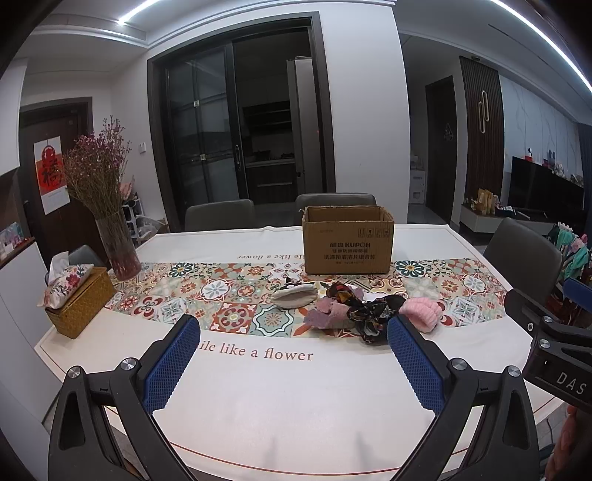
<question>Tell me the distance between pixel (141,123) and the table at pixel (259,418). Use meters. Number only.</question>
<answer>2.372</answer>
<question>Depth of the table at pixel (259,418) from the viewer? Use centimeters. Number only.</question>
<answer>28.1</answer>
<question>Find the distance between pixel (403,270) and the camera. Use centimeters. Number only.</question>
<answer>60.0</answer>
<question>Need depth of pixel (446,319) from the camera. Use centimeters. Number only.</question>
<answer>41.0</answer>
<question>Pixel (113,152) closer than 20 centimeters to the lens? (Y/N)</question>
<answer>N.</answer>
